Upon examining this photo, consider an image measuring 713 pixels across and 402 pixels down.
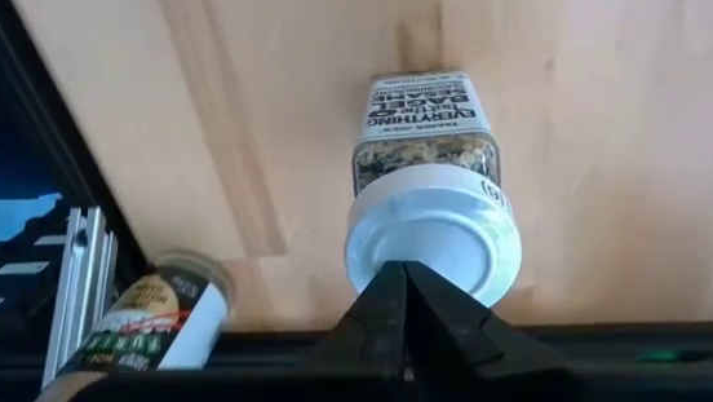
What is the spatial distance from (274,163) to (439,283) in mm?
130

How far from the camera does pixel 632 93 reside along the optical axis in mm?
172

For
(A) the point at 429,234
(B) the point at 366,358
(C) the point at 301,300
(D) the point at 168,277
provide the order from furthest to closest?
(C) the point at 301,300 > (D) the point at 168,277 > (A) the point at 429,234 > (B) the point at 366,358

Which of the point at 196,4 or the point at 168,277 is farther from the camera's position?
the point at 168,277

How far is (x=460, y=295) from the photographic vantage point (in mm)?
82

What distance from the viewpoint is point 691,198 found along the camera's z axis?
0.194m

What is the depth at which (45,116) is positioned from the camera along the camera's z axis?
0.191 metres

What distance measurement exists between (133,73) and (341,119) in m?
0.091

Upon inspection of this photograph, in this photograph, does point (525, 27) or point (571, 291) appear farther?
point (571, 291)

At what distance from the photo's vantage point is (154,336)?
198 millimetres

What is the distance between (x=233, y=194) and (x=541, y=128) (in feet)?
0.485

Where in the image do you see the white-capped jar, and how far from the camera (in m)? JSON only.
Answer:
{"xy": [430, 172], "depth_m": 0.102}

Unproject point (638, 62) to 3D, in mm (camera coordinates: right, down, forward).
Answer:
(113, -55, 165)

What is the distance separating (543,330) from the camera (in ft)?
0.794

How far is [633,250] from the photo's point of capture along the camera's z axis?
0.694 ft

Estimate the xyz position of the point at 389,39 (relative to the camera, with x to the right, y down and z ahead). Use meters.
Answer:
(0.013, -0.064, 0.168)

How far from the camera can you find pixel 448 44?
16.7 cm

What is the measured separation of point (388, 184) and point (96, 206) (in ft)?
0.580
